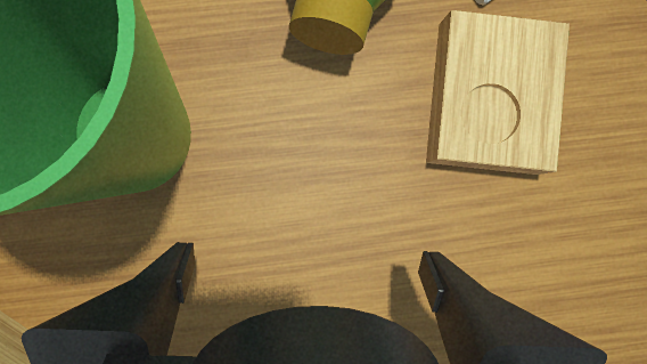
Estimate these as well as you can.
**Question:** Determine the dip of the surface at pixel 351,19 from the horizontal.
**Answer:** around 29 degrees

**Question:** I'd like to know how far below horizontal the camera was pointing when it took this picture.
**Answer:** around 83 degrees

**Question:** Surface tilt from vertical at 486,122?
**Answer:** around 90 degrees

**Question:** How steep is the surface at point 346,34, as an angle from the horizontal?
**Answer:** around 89 degrees

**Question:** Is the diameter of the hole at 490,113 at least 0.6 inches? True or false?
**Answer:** true

